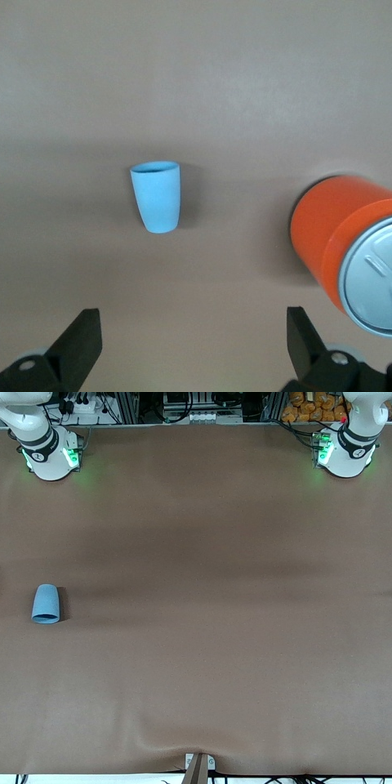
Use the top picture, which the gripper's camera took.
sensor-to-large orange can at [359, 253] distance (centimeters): 35.6
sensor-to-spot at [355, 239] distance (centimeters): 35.6
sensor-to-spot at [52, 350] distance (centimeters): 12.3
